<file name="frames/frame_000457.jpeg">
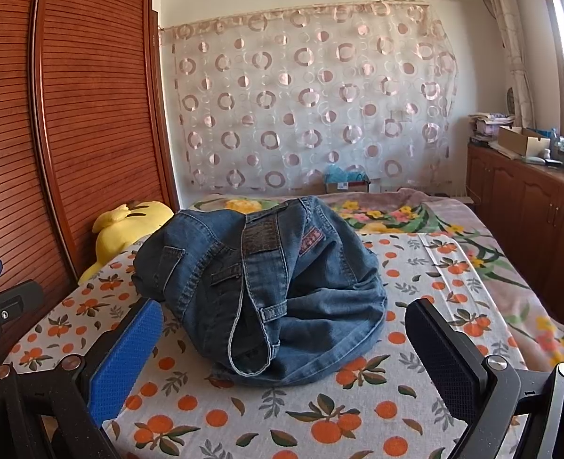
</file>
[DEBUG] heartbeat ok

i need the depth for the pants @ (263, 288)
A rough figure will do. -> The camera is 0.2m from the pants @ (263, 288).
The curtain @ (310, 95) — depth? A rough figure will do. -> I'd estimate 2.1m.
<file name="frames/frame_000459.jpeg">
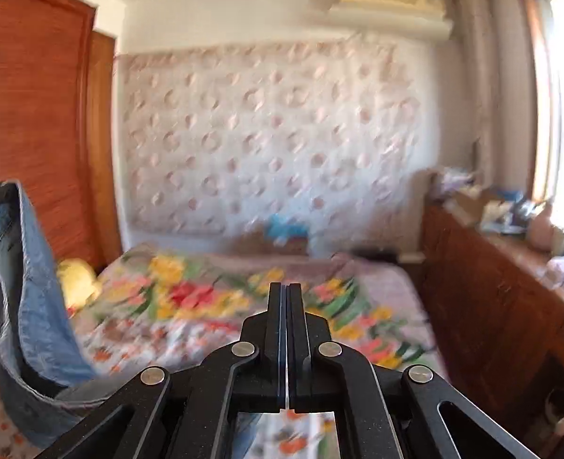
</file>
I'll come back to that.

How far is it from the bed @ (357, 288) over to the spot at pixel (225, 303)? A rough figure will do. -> About 0.6m apart.
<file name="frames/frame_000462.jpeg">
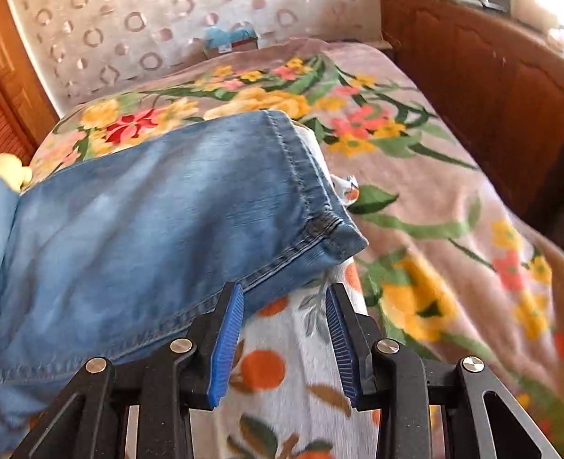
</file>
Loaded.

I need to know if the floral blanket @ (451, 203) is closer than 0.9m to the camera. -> Yes
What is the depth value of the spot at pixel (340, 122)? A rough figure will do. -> 0.7m.
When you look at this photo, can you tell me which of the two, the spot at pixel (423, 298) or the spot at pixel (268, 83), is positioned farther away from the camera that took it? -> The spot at pixel (268, 83), by depth.
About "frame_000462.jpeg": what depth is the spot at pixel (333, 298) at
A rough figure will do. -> The spot at pixel (333, 298) sits about 0.1m away.
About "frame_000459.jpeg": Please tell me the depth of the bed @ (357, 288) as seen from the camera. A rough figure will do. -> Close to 1.3m.
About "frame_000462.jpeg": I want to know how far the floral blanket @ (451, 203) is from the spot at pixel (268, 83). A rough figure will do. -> Somewhere around 0.7m.
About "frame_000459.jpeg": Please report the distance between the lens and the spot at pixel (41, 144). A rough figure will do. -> Its depth is about 0.9m.
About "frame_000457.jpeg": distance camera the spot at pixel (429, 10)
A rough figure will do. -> That's 1.6m.
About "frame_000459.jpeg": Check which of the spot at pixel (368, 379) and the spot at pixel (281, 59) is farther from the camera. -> The spot at pixel (281, 59), I'd say.
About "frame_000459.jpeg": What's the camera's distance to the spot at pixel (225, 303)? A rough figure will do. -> Around 1.2m.
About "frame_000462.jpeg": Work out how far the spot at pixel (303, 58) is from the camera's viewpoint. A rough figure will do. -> Around 1.1m.
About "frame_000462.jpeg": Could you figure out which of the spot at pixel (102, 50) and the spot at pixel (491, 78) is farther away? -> The spot at pixel (102, 50) is farther.
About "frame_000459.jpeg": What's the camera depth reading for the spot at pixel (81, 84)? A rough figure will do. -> Around 1.0m.
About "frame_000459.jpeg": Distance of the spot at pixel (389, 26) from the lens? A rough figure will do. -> Looks like 1.7m.
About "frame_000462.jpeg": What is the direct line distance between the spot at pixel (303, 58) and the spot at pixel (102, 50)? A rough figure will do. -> It comes to 1.5m.
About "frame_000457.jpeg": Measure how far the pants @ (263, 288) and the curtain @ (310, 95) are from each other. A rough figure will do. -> I'd say 2.1m.
